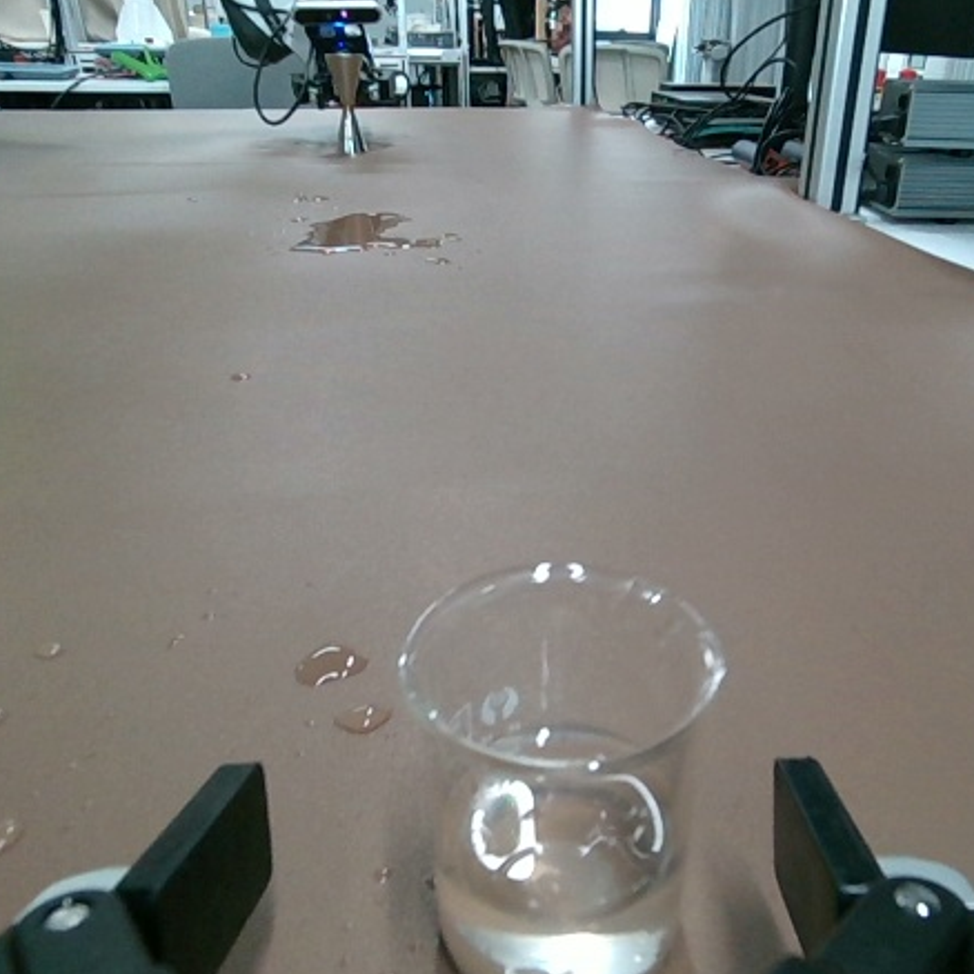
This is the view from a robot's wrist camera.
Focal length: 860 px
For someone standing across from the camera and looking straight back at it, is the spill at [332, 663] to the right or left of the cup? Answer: right
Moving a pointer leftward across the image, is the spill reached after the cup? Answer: yes
